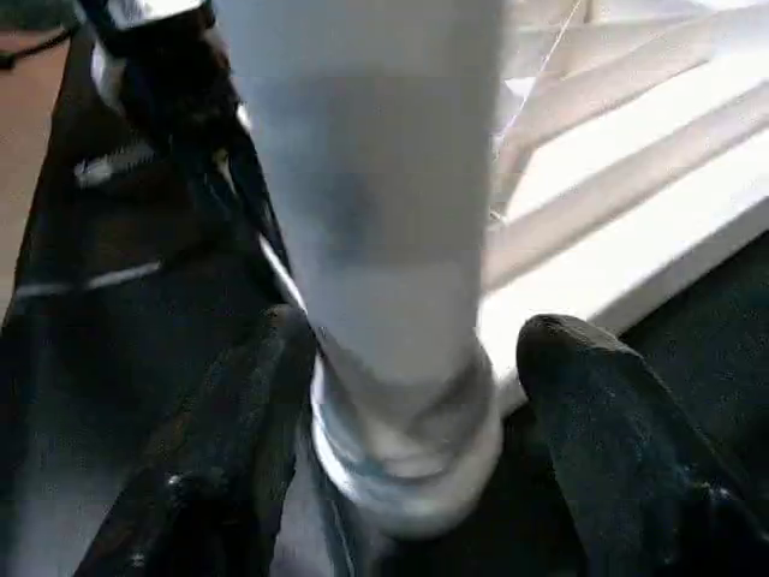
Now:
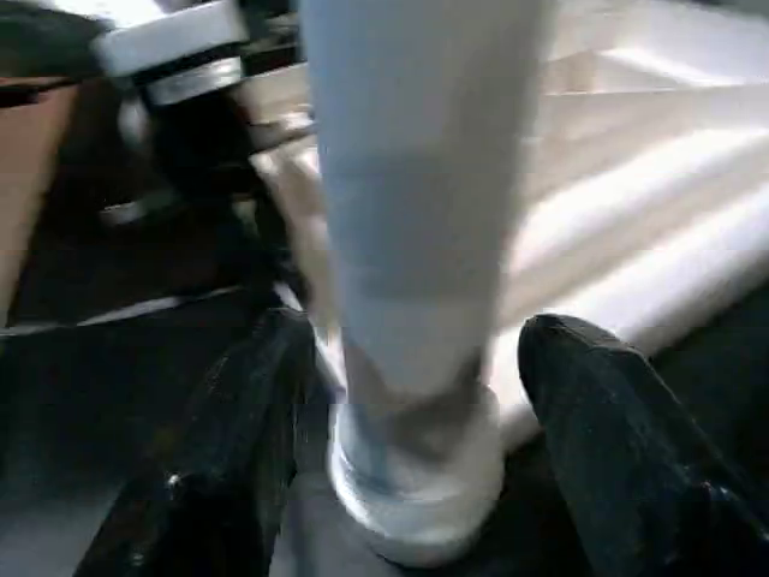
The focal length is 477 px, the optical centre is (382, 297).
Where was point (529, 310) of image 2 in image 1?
[538, 261]
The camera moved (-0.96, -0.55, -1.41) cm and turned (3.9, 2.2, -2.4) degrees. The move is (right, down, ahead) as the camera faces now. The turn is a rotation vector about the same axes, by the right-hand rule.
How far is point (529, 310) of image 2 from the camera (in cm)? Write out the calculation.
In image 1: (538, 261)
Lens distortion: small
Corrected for the turn = (538, 261) rotated by (-3.9, -2.2, 2.4) degrees = (518, 300)
Disparity in x = 518 - 529 = -11 px
Pixels from centre = 518 - 382 = 136 px
Depth = (focal length * move right - pixels from centre * move ahead) / disparity = (477 * (-0.96) - 136 * (-1.41)) / (-11) = (-457.92 - (-191.76)) / (-11) = -266.16 / (-11) = 24.2 cm
